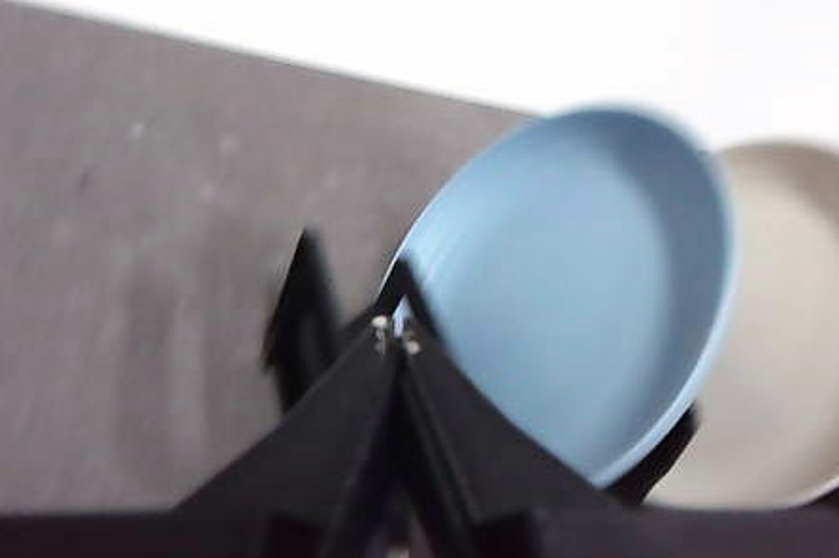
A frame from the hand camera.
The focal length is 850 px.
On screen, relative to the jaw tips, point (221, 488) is lower.
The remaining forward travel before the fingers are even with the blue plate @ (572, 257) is 273 millimetres.
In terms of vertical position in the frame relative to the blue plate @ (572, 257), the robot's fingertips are further down.
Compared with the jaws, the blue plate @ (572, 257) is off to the right.
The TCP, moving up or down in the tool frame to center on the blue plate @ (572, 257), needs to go 118 millimetres down.
